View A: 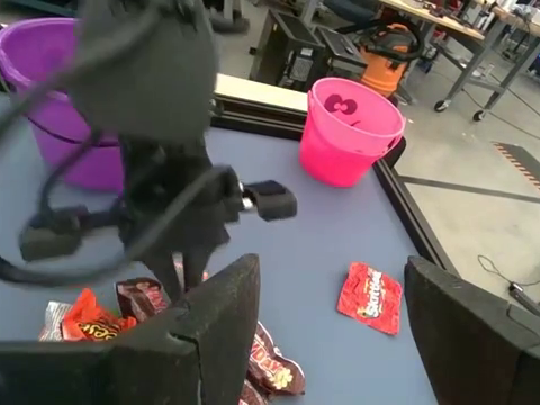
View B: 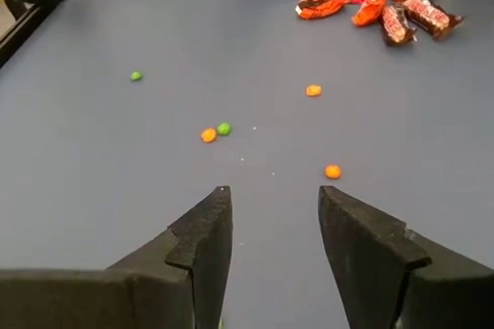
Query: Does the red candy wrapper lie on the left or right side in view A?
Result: Right.
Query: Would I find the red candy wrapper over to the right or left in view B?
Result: Right.
